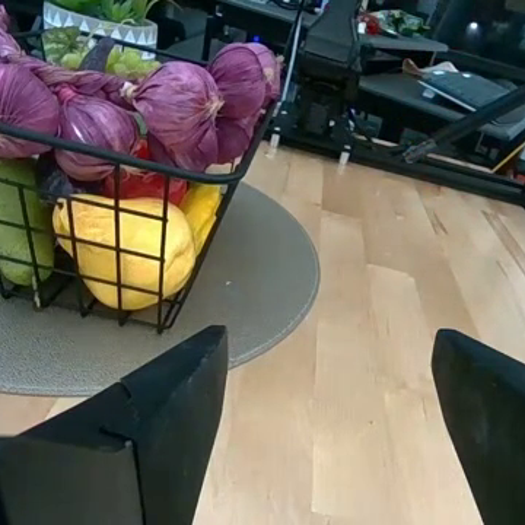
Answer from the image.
Q1. Estimate the left/right move needed to align the gripper with the yellow fruit at (142,228). I need it in cm. No need to be exact.
A1. Left 10 cm

Q2. how far ahead of the gripper tips is the yellow fruit at (142,228) along its axis
I need it in cm. No need to be exact.
A2. Roughly 18 cm

